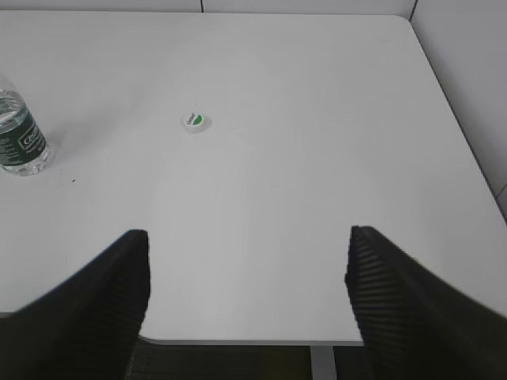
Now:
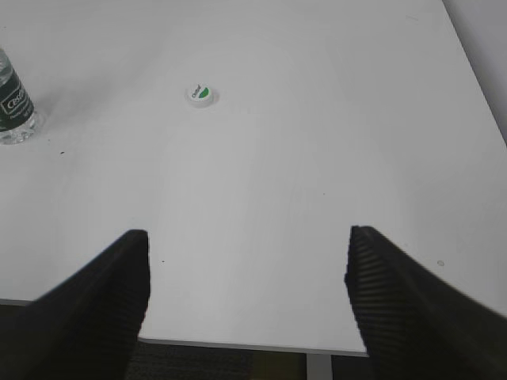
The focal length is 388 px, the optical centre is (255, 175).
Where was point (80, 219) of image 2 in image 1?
[93, 239]
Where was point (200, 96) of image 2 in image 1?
[194, 123]
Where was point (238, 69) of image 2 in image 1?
[228, 96]
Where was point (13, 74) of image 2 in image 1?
[28, 113]
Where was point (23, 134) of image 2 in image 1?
[37, 166]
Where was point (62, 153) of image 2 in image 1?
[73, 181]
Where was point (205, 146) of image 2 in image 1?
[202, 167]
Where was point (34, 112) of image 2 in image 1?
[47, 145]
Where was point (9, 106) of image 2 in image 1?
[26, 142]
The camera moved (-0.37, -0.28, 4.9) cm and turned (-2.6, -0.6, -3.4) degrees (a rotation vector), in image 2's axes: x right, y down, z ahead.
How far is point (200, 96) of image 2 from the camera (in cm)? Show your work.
Match in image 1: (194, 123)
Lens distortion: small
Corrected for the turn = (194, 123) rotated by (2.6, 0.6, 3.4) degrees = (201, 102)
Shift in y = 102 - 96 = 6 px, too small to triangulate
Estimated depth ≈ 48.2 cm
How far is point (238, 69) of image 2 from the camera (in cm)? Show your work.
Match in image 1: (228, 96)
Lens distortion: small
Corrected for the turn = (228, 96) rotated by (2.6, 0.6, 3.4) degrees = (237, 76)
Shift in y = 76 - 69 = 7 px, too small to triangulate
Estimated depth ≈ 52.3 cm
